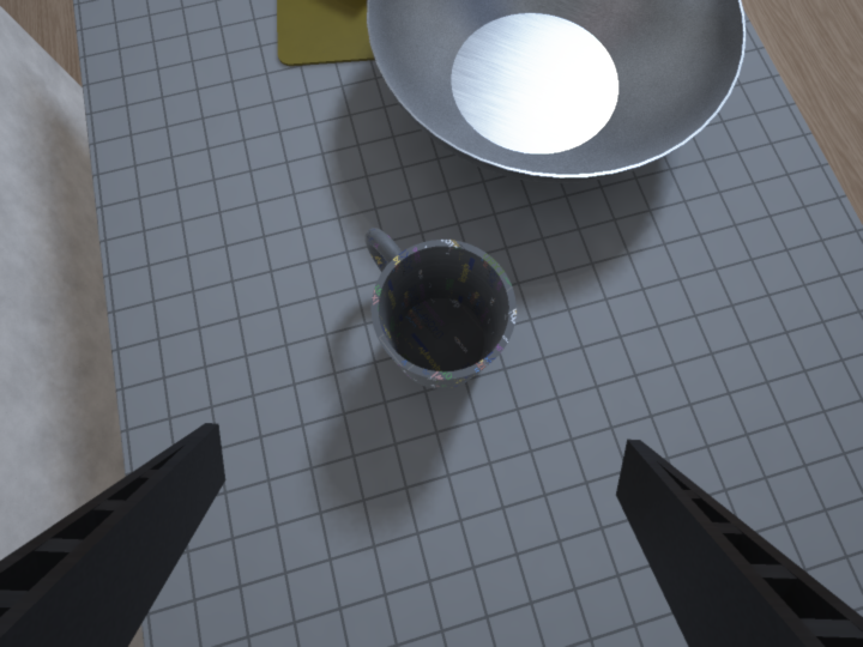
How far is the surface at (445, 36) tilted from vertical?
approximately 55°
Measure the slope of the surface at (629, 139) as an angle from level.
approximately 39°
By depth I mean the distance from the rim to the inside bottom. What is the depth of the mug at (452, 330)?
approximately 3 inches
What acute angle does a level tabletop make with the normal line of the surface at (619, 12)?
approximately 53°
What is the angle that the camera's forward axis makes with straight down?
approximately 14°
